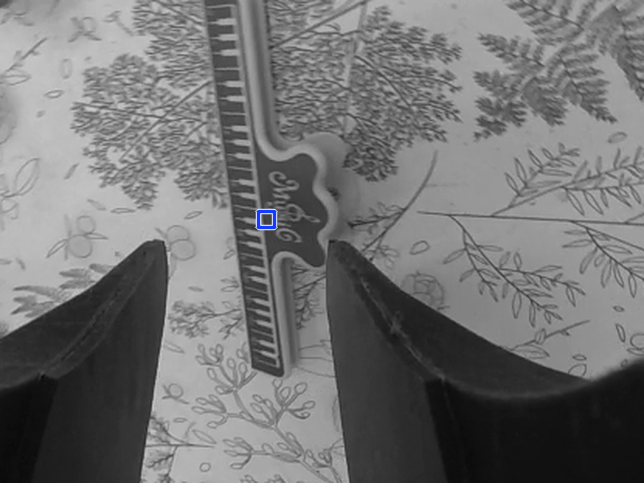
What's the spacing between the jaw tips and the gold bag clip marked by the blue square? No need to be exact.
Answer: 7 cm away.
